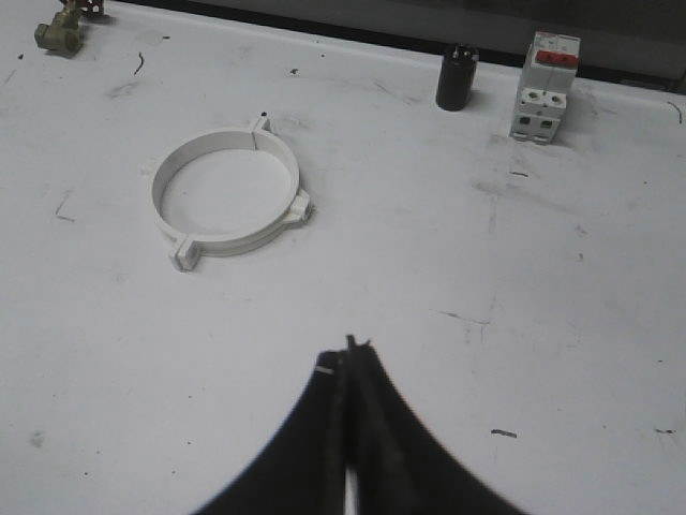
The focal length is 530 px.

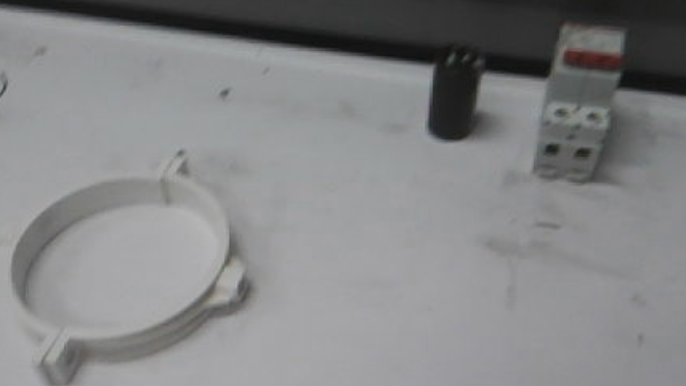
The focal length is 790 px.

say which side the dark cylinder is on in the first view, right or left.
Right.
